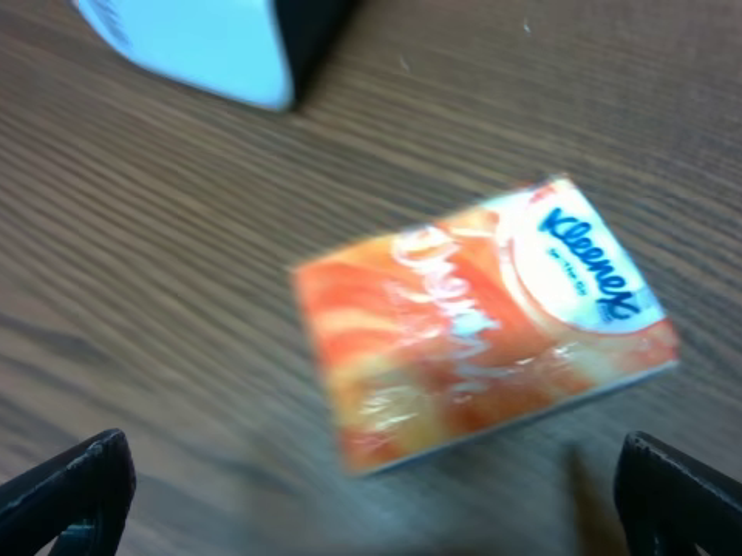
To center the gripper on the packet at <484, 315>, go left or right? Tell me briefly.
Right, no doubt.
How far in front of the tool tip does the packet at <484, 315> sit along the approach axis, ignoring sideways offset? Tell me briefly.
That'd be 0.023 m.
